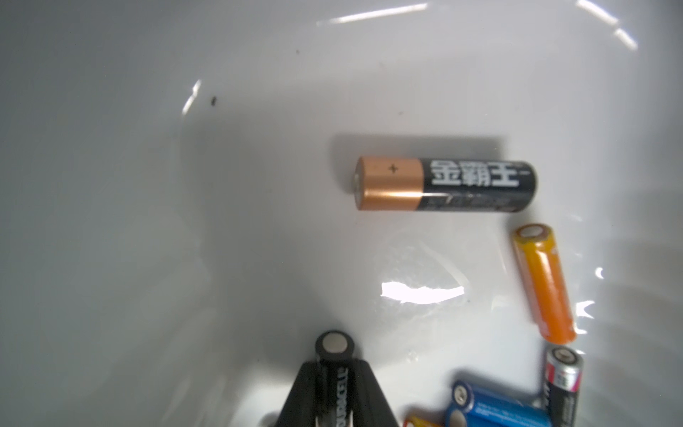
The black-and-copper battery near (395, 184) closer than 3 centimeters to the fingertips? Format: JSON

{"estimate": false}

